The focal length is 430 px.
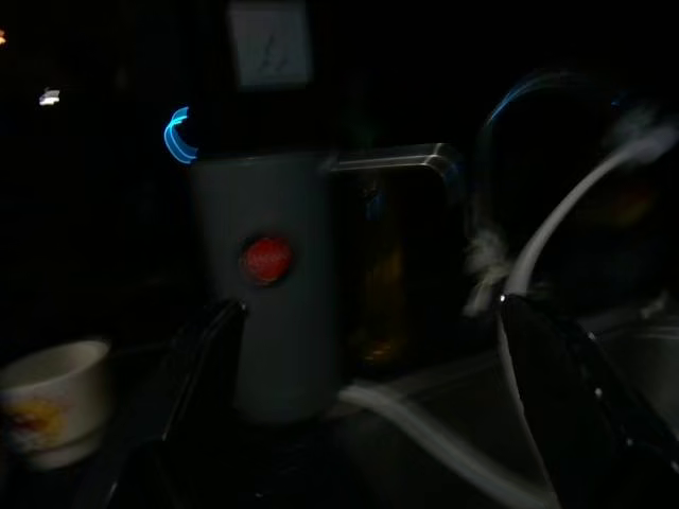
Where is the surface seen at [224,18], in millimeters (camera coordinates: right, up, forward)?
(-133, 263, 485)

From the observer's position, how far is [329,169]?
0.410m

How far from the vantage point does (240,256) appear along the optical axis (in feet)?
1.337

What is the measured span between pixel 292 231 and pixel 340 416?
211 millimetres

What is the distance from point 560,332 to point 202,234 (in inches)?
15.64

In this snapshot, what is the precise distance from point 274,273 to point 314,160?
0.111m

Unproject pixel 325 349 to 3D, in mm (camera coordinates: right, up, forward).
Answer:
(-18, -98, 439)

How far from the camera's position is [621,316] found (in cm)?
62.4

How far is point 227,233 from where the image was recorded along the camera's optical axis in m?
0.409

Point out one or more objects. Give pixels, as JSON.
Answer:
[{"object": "grey canister", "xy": [272, 318]}]

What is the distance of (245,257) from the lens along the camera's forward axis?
40.5cm

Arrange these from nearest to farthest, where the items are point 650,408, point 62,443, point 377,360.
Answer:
point 650,408
point 62,443
point 377,360

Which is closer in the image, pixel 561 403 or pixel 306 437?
pixel 561 403

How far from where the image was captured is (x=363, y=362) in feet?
1.696

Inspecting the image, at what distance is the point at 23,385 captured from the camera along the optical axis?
39.1 centimetres

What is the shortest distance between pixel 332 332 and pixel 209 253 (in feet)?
0.478

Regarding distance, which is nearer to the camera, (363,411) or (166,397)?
(166,397)

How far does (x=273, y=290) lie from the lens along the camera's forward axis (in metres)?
0.406
